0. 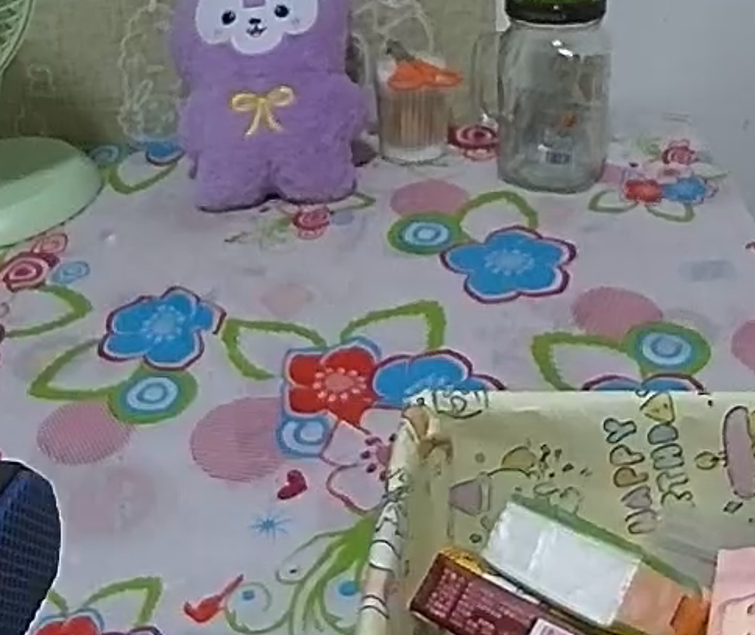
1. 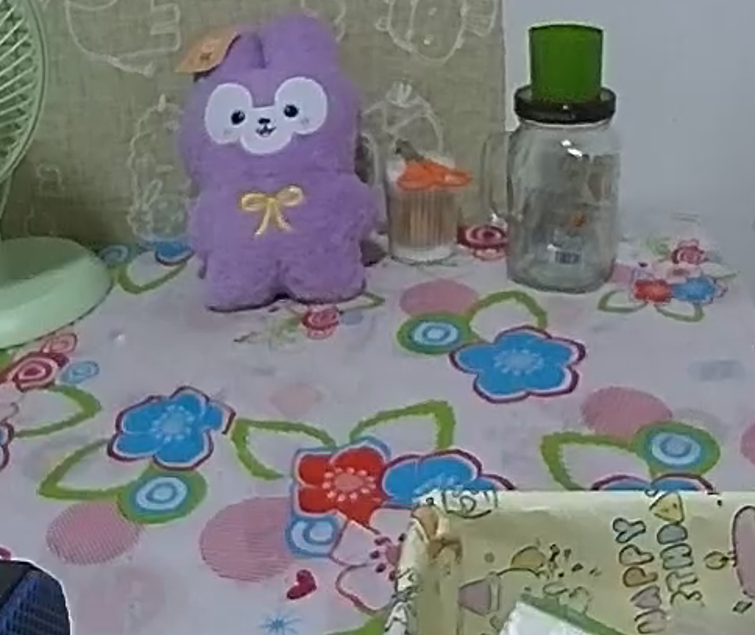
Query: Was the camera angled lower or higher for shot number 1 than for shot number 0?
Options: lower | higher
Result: higher
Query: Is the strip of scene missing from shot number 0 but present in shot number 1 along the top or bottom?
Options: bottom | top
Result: top
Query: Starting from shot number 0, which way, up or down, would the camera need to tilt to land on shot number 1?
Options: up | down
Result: up
